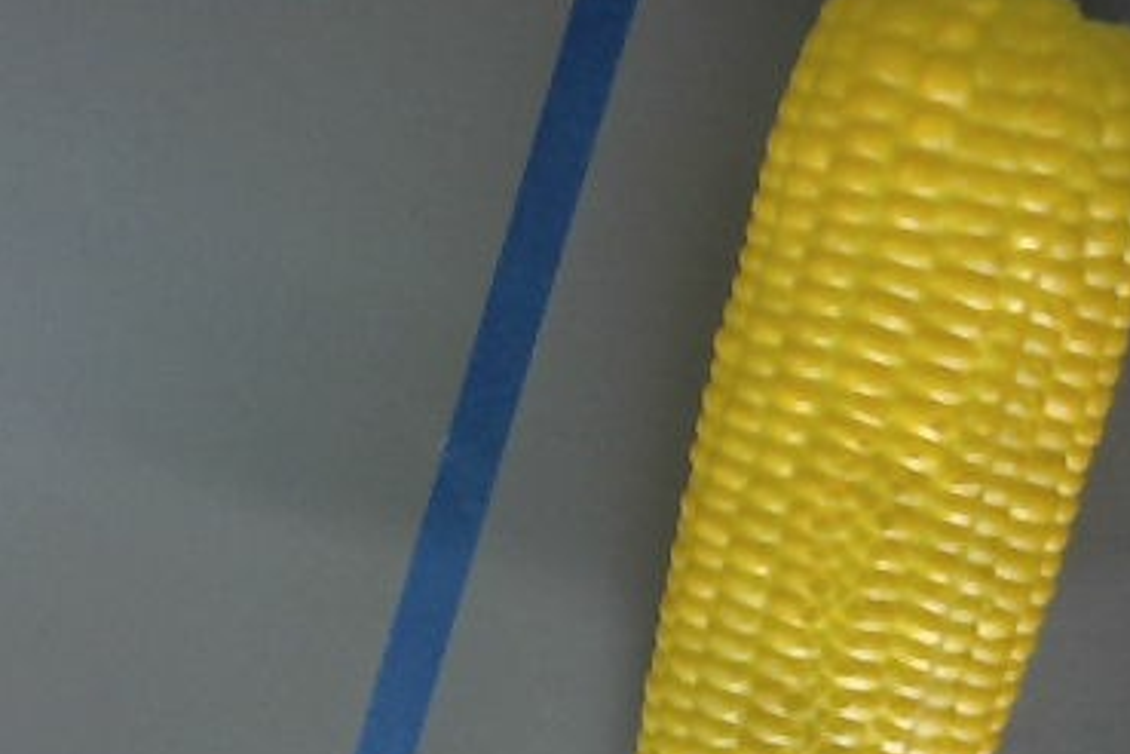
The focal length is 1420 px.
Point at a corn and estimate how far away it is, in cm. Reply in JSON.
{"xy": [932, 308], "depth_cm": 17.0}
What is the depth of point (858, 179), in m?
0.173
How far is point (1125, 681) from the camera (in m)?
0.209
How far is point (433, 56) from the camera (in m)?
0.227
